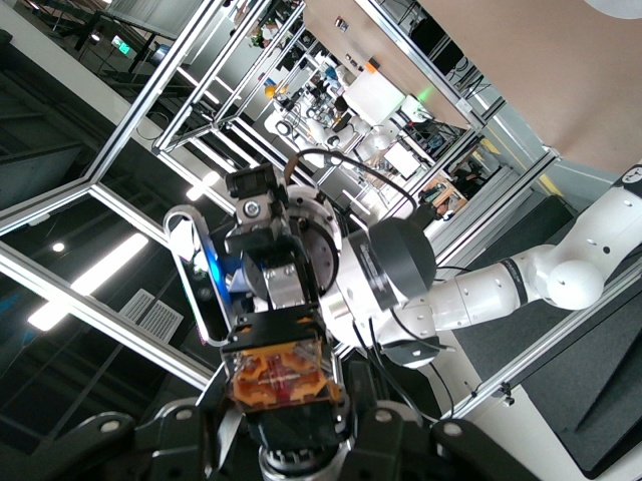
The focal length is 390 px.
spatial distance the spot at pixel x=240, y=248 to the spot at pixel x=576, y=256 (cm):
70.0
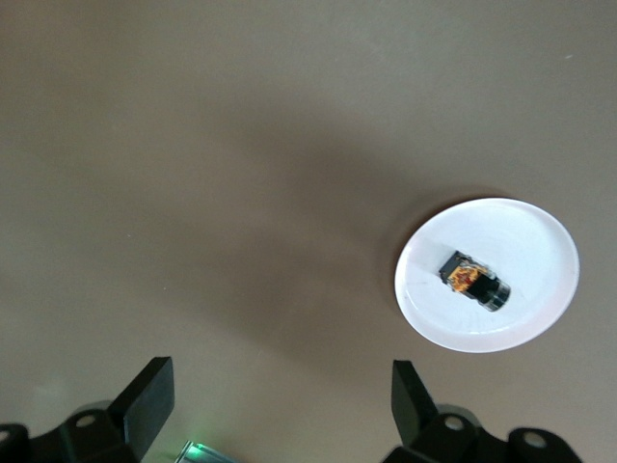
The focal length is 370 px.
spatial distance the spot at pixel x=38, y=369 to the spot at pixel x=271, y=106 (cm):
52.3
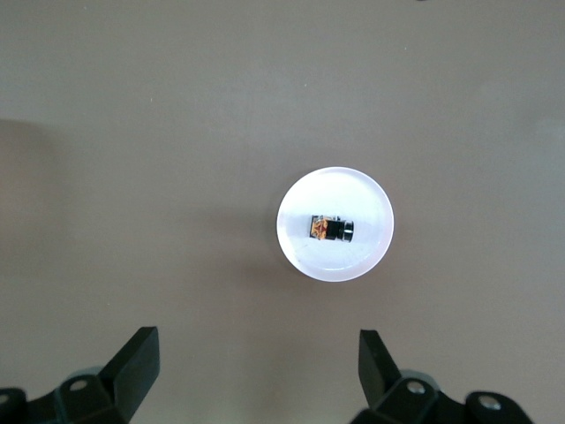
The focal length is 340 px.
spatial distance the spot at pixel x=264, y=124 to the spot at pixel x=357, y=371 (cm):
45.2
